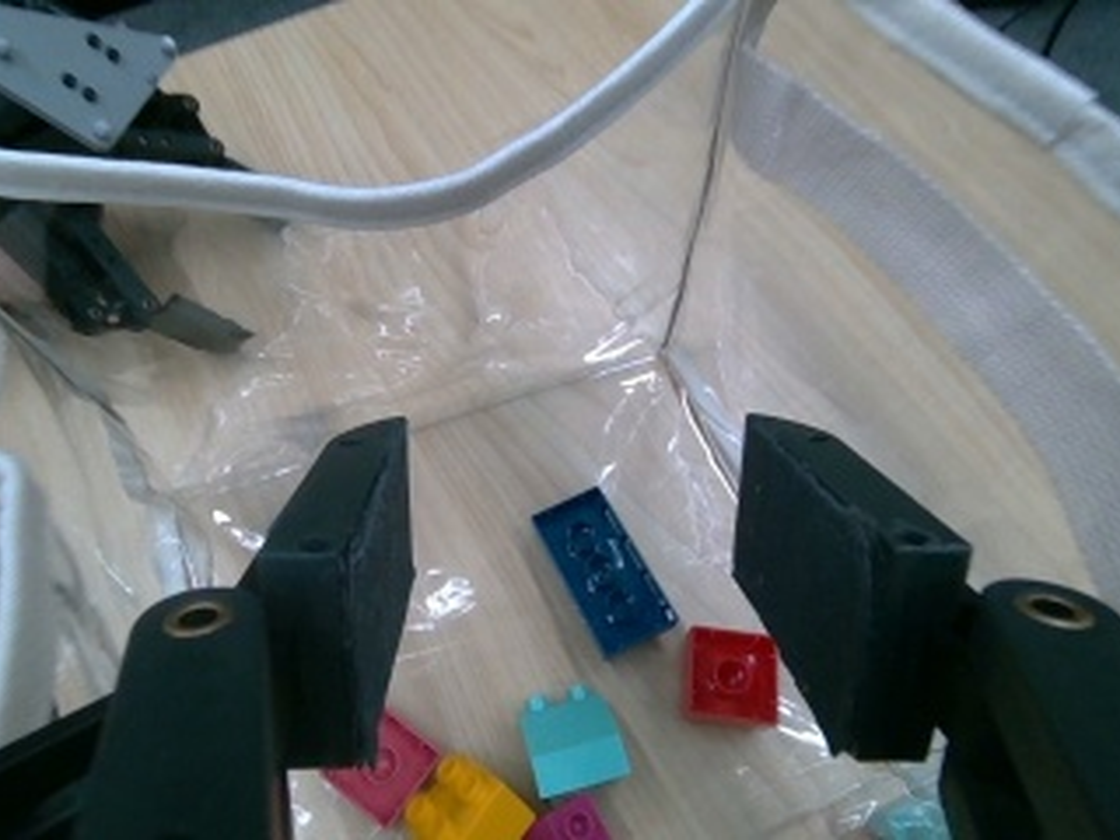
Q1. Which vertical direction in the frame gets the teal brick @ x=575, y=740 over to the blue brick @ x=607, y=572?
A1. up

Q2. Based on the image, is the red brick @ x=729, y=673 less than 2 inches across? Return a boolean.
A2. True

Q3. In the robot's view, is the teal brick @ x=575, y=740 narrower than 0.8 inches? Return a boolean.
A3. False

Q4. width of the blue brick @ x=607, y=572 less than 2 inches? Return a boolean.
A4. True

